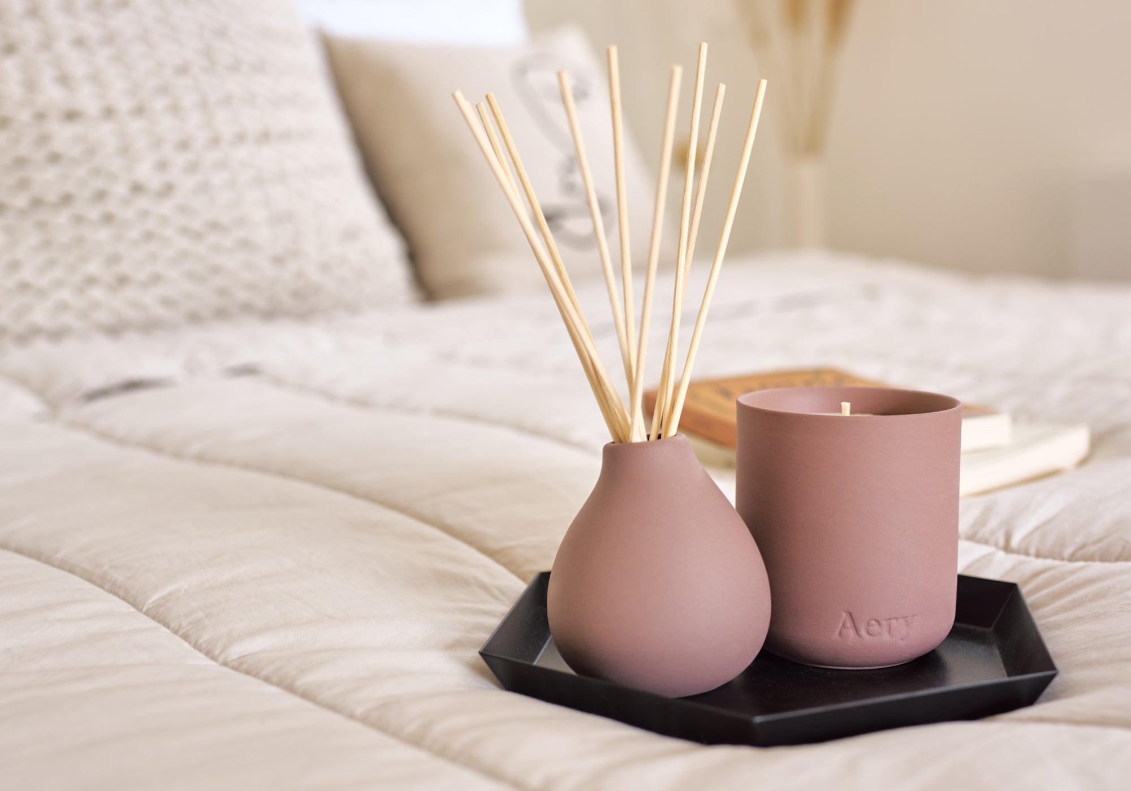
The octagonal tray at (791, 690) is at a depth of 604 millimetres.
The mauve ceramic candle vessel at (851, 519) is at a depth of 606 millimetres.
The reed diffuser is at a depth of 596 millimetres.
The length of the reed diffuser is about 242 millimetres.
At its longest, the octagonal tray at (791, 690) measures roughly 210 millimetres.
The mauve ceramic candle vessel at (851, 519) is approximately 80 millimetres in width.
